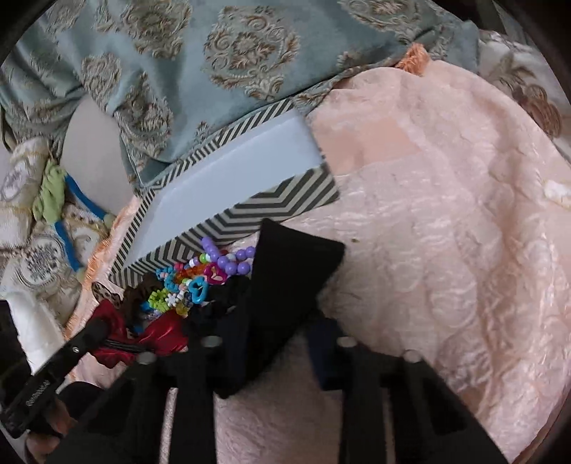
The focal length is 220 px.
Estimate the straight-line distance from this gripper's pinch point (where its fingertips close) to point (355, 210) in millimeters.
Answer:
86

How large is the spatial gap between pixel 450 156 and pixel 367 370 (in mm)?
174

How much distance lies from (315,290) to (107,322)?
6.92 inches

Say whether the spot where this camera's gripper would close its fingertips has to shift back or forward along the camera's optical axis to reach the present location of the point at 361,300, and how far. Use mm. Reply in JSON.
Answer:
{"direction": "back", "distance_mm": 18}

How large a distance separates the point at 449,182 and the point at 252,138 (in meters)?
0.305

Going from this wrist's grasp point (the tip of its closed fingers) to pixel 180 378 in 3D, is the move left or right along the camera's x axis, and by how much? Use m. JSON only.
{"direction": "left", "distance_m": 0.033}

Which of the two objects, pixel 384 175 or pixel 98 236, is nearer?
pixel 384 175

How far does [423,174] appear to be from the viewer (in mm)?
134

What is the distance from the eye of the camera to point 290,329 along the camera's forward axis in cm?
10.4

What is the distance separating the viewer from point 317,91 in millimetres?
296

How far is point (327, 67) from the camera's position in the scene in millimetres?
295

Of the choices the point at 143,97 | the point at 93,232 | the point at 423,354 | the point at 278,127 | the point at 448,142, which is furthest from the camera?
the point at 93,232

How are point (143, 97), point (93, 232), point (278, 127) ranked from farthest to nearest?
point (93, 232), point (143, 97), point (278, 127)

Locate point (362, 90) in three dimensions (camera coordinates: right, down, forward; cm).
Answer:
(12.7, -22.4, 24.5)

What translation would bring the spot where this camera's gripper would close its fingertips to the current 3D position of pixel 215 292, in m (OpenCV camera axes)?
(-0.044, -0.002, 0.022)

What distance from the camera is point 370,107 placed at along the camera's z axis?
9.13 inches

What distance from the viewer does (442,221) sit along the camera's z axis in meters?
0.107

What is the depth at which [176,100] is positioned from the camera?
0.389 meters

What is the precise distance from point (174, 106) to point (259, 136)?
0.876ft

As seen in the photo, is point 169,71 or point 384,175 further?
point 169,71

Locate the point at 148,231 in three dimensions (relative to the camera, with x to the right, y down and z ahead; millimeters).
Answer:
(-235, -23, 356)

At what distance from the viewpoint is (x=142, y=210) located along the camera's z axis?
1.194ft

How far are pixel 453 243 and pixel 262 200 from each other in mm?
136

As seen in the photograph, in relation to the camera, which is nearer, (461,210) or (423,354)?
(423,354)

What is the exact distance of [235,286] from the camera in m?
0.144

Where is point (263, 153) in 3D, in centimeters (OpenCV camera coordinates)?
(-1.8, -12.6, 28.6)

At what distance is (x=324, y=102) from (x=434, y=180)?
0.253m
